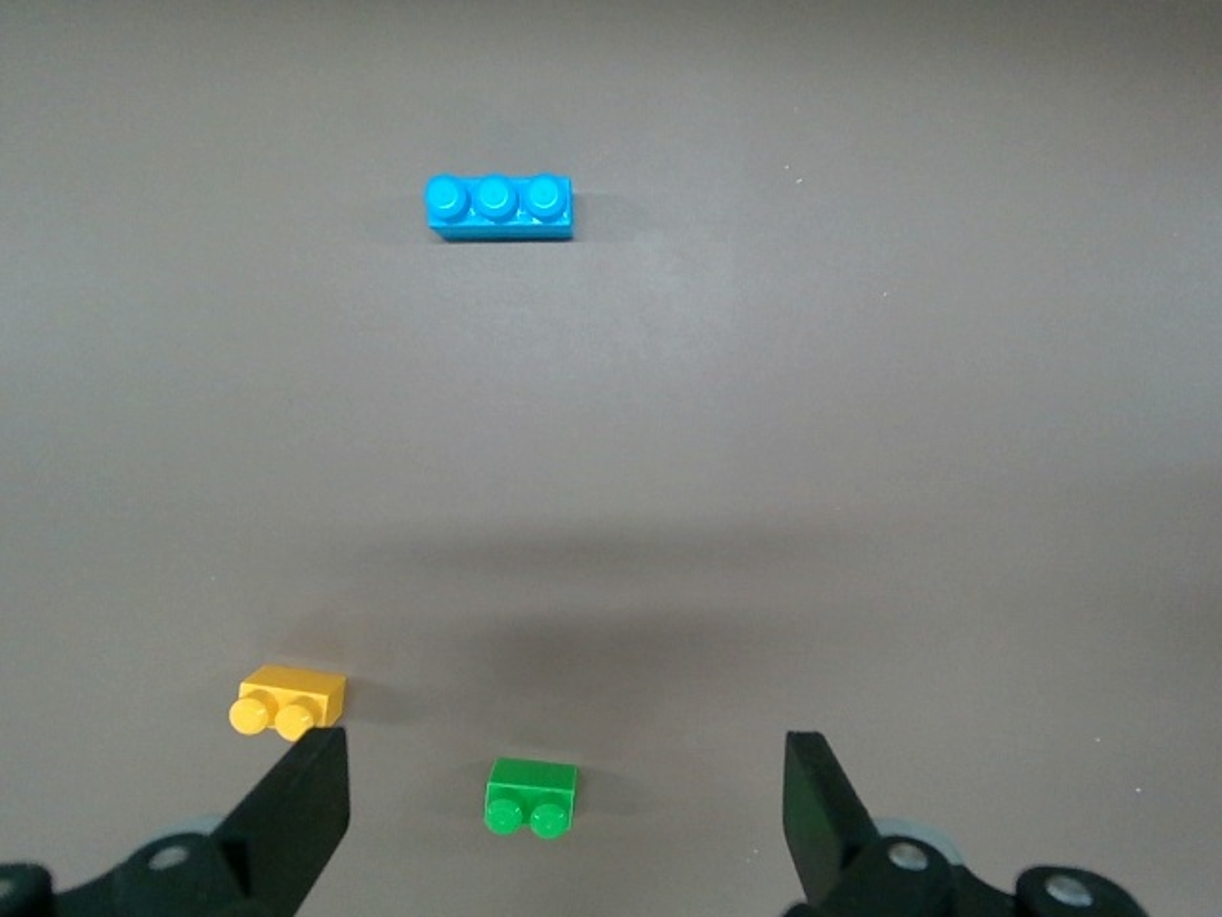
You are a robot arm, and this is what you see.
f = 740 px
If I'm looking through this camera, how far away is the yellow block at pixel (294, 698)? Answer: 20.4 inches
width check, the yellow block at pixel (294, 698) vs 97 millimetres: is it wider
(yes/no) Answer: No
